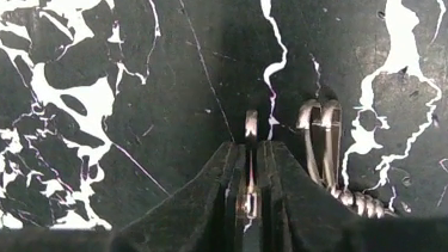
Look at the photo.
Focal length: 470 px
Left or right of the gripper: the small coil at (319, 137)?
Right.
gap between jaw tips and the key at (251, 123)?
About 0.7 cm.
